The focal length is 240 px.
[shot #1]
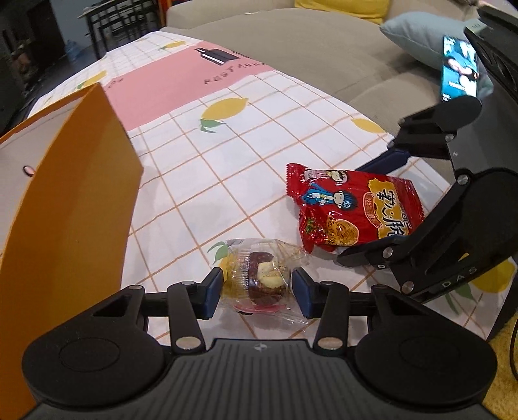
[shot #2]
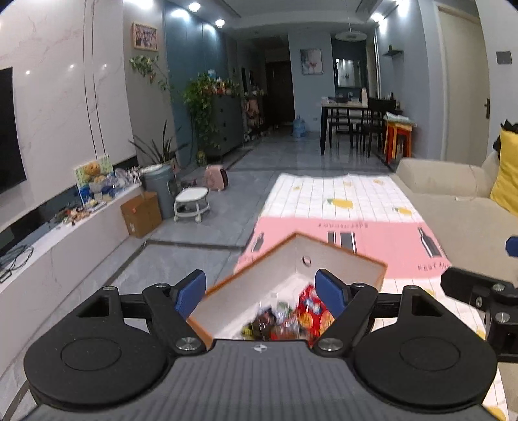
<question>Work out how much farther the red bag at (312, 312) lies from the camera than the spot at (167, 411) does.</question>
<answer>34.1 cm</answer>
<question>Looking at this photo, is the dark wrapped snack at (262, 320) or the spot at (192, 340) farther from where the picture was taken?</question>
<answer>the dark wrapped snack at (262, 320)</answer>
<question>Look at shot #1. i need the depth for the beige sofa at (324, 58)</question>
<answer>39.5 cm</answer>
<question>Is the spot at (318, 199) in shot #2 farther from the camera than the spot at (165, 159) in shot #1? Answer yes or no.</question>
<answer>yes</answer>
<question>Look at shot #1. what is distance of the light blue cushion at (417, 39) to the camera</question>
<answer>28.2 cm</answer>
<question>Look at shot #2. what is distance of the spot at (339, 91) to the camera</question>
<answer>451.1 cm</answer>
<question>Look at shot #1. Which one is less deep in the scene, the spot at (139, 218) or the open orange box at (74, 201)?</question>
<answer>the open orange box at (74, 201)</answer>
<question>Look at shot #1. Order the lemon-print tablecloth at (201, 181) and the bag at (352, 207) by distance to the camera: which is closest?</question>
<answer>the bag</answer>
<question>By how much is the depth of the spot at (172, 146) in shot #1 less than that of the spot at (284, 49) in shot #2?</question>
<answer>459.2 cm</answer>
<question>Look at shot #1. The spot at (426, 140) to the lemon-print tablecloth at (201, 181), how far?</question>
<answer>19.9 cm</answer>
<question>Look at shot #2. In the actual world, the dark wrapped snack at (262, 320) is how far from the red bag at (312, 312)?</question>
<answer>8.4 cm</answer>
